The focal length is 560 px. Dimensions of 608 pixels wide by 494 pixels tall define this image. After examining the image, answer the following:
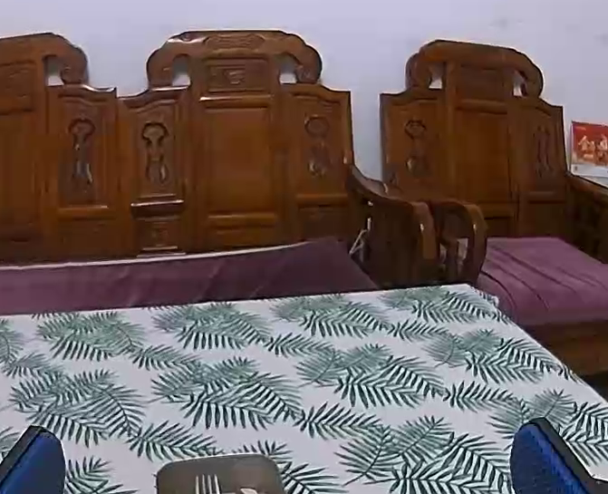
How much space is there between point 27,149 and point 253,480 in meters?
1.338

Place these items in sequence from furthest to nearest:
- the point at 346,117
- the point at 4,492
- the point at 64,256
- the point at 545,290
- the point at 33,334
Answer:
the point at 346,117
the point at 64,256
the point at 545,290
the point at 33,334
the point at 4,492

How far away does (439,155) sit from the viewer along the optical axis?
1768mm

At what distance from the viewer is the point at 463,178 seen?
178.8cm

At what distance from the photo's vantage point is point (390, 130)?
1.739 meters

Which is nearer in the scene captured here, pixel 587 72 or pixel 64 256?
pixel 64 256

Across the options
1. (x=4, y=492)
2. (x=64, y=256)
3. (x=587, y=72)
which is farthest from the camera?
(x=587, y=72)

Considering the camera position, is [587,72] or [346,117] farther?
[587,72]

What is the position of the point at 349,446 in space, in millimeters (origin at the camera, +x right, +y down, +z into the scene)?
(55, 238, 638)

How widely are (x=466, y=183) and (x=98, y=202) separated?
3.827 feet

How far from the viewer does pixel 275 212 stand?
65.52 inches

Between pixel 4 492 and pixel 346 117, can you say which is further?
pixel 346 117

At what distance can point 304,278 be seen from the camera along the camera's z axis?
4.704ft

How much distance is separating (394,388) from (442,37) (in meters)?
1.365

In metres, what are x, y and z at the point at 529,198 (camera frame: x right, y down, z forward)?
(0.786, -0.172, 1.831)

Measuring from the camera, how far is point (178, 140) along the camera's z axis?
1.596m

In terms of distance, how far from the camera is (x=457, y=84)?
5.754 feet

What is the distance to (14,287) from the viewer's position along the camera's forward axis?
4.340 ft

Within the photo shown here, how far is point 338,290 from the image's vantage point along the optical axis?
1.366 meters

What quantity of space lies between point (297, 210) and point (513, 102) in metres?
0.853

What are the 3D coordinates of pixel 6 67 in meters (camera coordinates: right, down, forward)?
(-0.891, -0.552, 1.452)

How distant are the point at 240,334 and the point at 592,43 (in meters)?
1.783

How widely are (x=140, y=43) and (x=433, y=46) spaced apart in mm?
928
